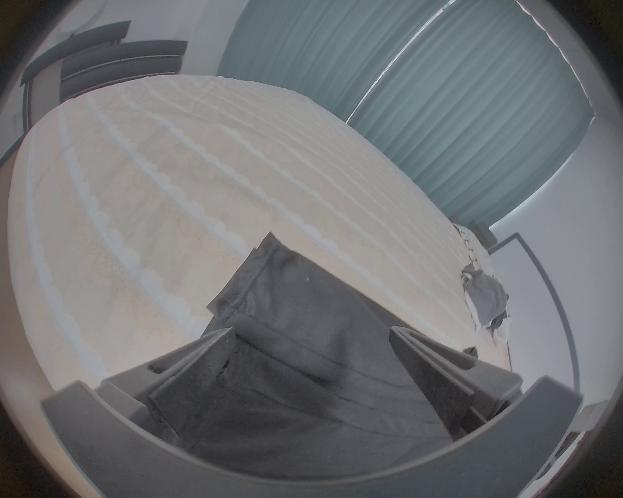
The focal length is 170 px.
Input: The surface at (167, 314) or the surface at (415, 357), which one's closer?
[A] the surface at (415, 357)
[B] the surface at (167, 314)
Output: [A] the surface at (415, 357)
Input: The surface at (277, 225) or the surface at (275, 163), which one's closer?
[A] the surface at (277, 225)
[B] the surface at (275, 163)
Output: [A] the surface at (277, 225)
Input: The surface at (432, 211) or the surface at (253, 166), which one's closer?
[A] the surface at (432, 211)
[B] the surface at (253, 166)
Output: [B] the surface at (253, 166)
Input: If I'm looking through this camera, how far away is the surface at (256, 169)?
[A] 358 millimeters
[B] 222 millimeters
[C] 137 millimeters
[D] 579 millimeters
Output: [B] 222 millimeters
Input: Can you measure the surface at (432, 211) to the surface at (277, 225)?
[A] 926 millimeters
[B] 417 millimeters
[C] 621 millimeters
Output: [A] 926 millimeters
